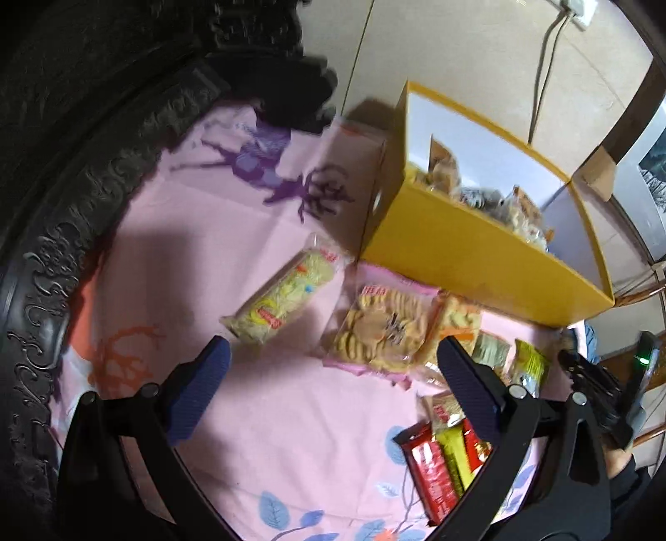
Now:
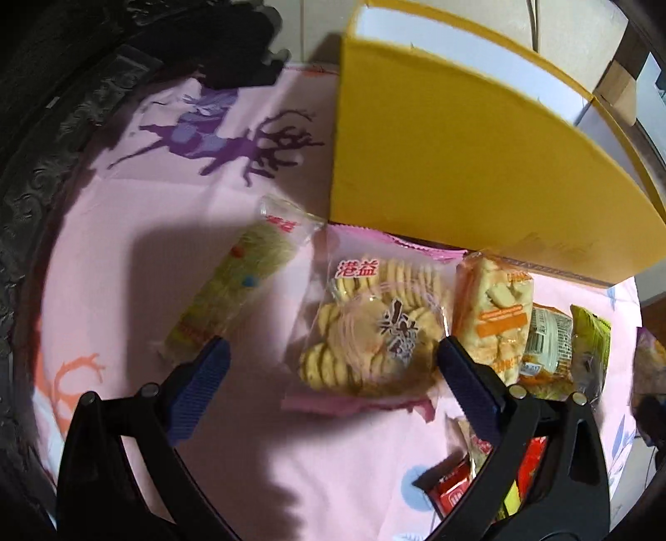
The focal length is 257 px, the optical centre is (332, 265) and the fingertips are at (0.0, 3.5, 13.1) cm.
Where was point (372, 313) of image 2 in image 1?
[379, 318]
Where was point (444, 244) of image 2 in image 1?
[427, 283]
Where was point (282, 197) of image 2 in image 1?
[327, 235]
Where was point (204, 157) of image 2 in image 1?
[265, 188]
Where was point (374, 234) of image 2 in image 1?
[385, 271]
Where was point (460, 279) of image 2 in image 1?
[433, 307]
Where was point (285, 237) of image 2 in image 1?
[330, 265]
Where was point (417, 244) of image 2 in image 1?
[410, 280]
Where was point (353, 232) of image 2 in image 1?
[374, 268]
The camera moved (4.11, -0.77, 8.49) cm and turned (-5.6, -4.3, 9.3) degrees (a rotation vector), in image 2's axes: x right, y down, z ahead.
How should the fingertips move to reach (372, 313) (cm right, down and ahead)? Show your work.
In image 1: (379, 318)
Lens distortion: too large to triangulate
Depth ≈ 12.2 cm
Right of the camera = (x - centre x) * depth / focal length = (372 - 332) * 12.2 / 257 = 1.9 cm
Down from the camera = (y - centre y) * depth / focal length = (313 - 265) * 12.2 / 257 = 2.3 cm
From the fingertips = (right, down, depth) - fingertips = (1.9, 2.3, 12.2) - (0.0, 3.5, 13.1) = (1.9, -1.2, -0.9) cm
Between the fingers? maybe
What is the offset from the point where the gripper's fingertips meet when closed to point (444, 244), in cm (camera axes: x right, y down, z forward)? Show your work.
In image 1: (427, 283)
Lens distortion: small
With the camera's turn undone = (427, 283) rotated by (5.6, 4.3, -9.3) degrees = (449, 240)
Disparity in x = 449 - 444 = 5 px, too small to triangulate
Depth ≈ 14.4 cm
Right of the camera ≈ 6.8 cm
Down from the camera ≈ -1.2 cm
From the fingertips = (right, down, depth) - fingertips = (6.8, -1.2, 14.4) - (0.0, 3.5, 13.1) = (6.8, -4.7, 1.3) cm
Between the fingers? no
